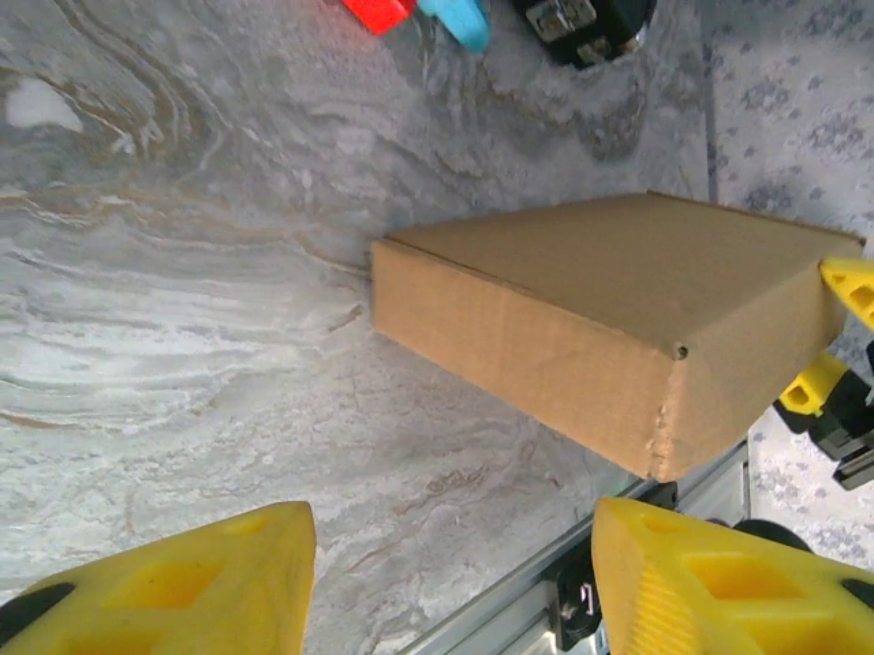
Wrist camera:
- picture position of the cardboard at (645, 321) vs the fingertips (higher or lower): Higher.
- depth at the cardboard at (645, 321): 19.3 cm.
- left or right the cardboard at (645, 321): Right.
